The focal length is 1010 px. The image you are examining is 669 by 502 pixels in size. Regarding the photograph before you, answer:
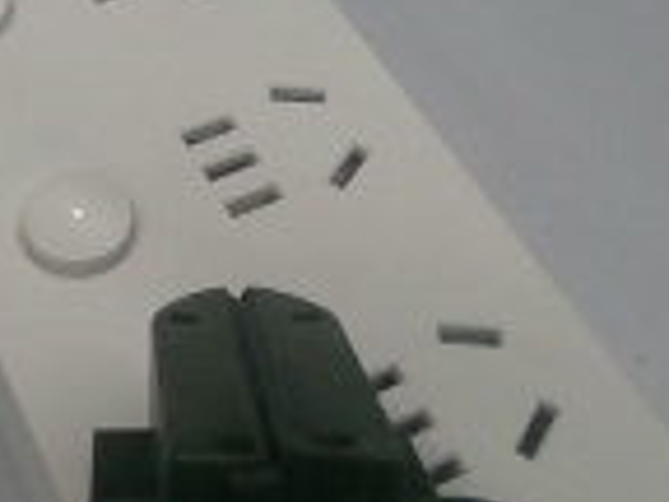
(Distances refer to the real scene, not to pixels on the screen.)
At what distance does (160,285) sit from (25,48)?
0.043 meters

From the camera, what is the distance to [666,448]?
0.404 ft

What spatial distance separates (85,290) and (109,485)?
0.044m

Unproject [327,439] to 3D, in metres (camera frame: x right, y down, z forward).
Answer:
(-0.001, 0.014, 0.076)

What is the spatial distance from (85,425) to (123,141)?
0.042m

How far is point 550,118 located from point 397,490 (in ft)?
0.418

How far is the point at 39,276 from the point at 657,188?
0.369 feet

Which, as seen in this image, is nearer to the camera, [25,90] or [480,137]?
[25,90]

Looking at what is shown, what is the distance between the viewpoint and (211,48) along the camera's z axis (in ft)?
0.473

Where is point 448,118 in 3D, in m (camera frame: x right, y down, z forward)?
(0.019, -0.023, 0.188)

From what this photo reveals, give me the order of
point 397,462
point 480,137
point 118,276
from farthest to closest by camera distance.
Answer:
point 480,137 → point 118,276 → point 397,462

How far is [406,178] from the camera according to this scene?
138 mm

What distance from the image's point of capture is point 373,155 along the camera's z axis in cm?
13.9

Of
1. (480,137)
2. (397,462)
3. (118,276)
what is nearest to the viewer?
(397,462)

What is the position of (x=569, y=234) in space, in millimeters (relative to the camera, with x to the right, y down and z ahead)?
(37, -2, 179)

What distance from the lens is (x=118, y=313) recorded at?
12.0cm

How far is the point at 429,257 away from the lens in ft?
0.431

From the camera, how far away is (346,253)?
13.0 centimetres

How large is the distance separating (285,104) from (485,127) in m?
0.057

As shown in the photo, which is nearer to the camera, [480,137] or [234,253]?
[234,253]

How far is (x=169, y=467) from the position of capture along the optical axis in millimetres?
73

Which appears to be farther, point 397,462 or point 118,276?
point 118,276

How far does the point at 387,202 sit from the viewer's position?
0.443 feet
